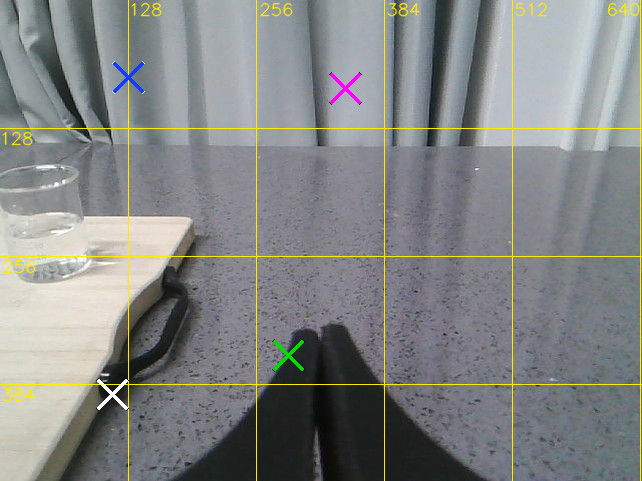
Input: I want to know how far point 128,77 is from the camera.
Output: In camera coordinates, point 128,77 has a depth of 26.5 inches.
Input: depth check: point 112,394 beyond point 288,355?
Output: yes
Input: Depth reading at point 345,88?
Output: In camera coordinates, point 345,88 has a depth of 27.6 inches.
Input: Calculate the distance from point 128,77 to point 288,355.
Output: The straight-line distance between point 128,77 and point 288,355 is 26.4 inches.
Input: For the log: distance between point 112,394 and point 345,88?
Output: The distance separating point 112,394 and point 345,88 is roughly 22.1 inches.
